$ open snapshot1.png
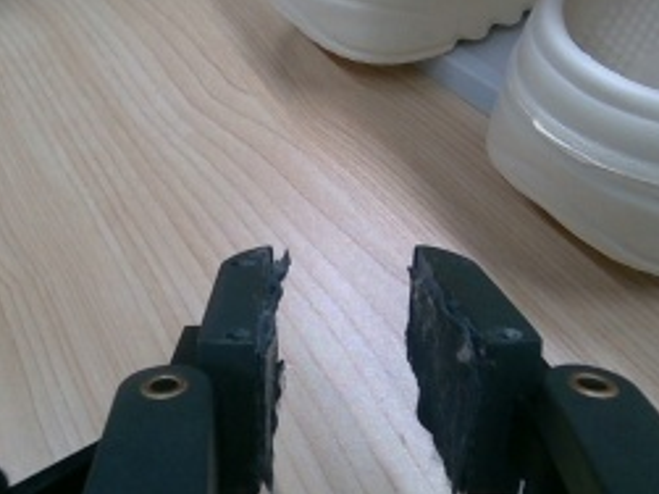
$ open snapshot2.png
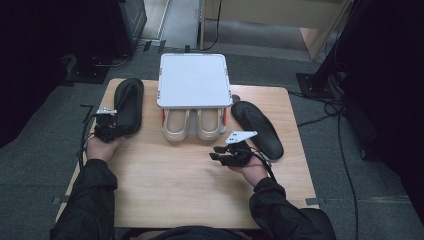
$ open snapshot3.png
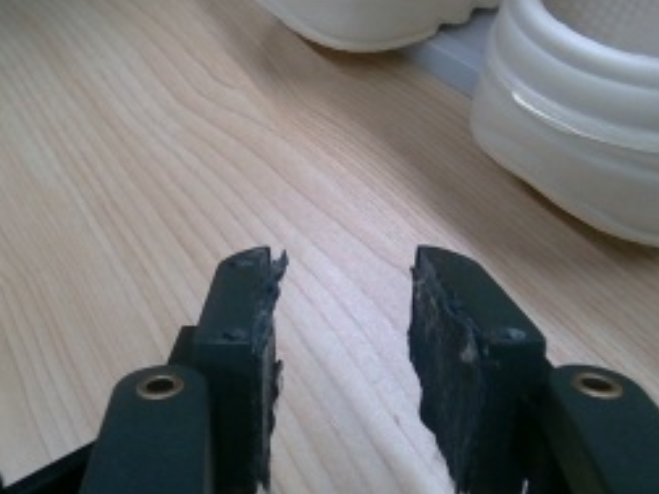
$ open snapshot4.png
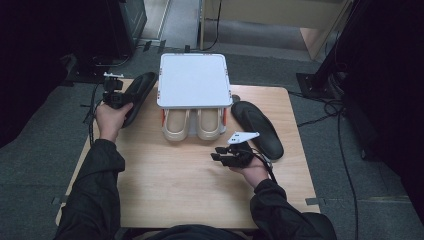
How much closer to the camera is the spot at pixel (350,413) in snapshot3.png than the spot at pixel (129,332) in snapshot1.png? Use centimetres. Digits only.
2.5
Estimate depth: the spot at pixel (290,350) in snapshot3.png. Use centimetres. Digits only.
16.5
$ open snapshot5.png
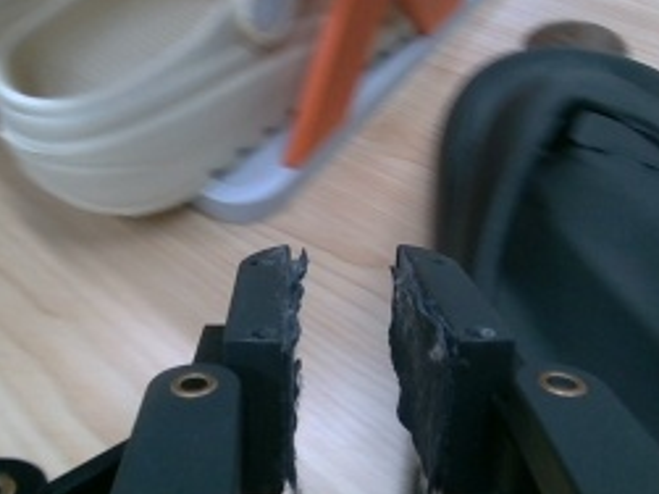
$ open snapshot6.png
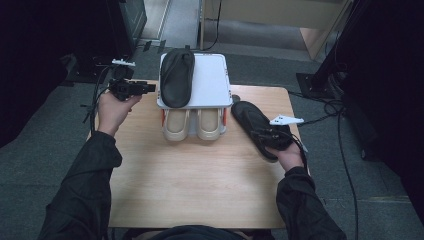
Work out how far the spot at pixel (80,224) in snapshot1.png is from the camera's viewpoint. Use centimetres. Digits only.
20.6
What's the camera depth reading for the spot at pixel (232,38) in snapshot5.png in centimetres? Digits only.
20.7
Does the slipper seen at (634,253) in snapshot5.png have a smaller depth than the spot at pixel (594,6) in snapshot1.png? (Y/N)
N
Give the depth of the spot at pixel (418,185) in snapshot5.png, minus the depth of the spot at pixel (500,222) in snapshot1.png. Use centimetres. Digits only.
5.3
